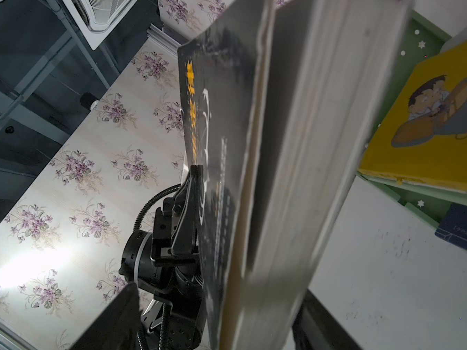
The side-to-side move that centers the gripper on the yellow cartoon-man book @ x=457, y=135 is 20.2 cm to the right.
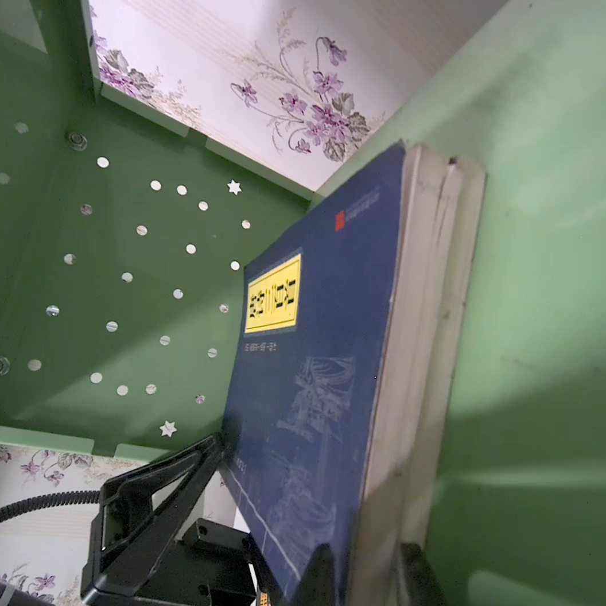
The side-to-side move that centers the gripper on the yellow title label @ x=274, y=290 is 4.2 cm to the left.
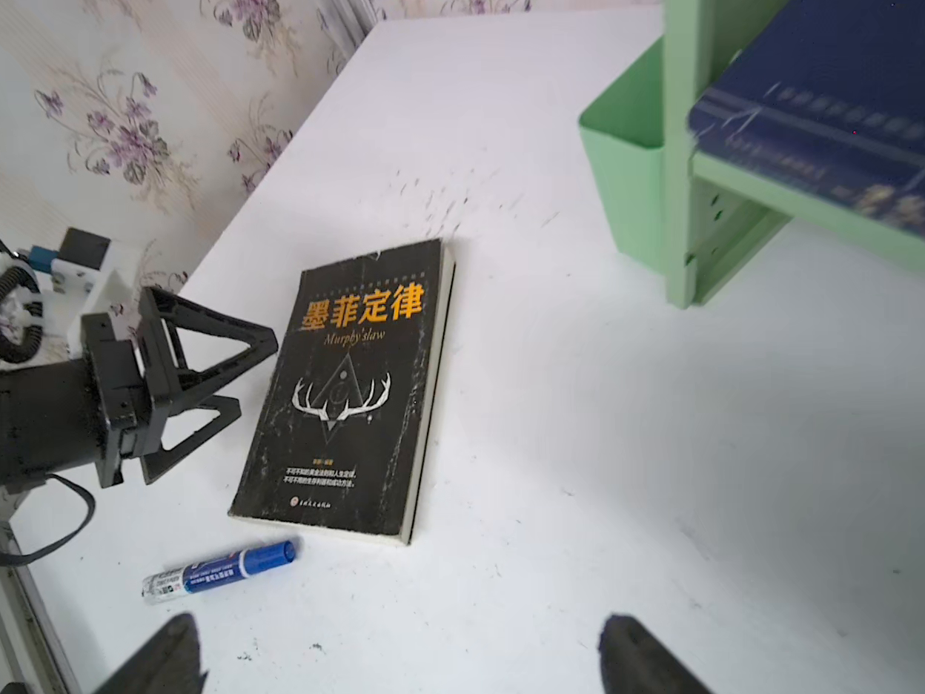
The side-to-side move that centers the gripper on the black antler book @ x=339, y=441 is 3.6 cm to the left.
